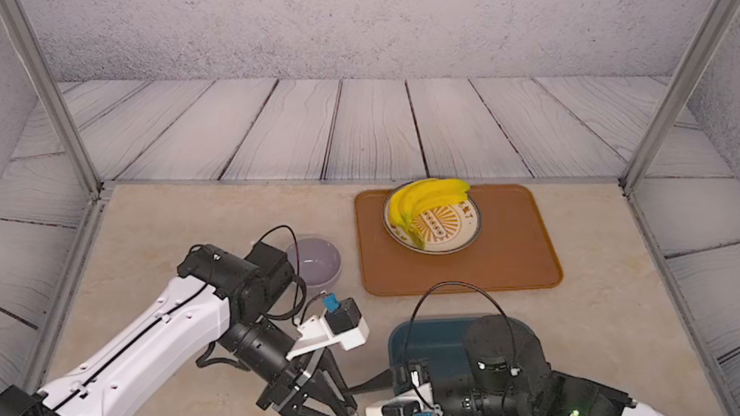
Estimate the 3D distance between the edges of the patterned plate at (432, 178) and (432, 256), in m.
0.159
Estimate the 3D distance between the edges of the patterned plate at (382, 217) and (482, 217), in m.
0.205
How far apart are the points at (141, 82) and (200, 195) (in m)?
0.269
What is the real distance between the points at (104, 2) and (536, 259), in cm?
91.1
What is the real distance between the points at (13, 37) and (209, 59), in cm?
32.6
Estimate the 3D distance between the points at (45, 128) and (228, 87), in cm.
36.5
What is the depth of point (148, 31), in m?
1.000
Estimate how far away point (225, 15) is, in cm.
98.2
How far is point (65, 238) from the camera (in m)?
1.171
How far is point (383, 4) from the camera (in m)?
0.967
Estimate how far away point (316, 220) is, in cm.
117.4
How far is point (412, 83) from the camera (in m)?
1.081
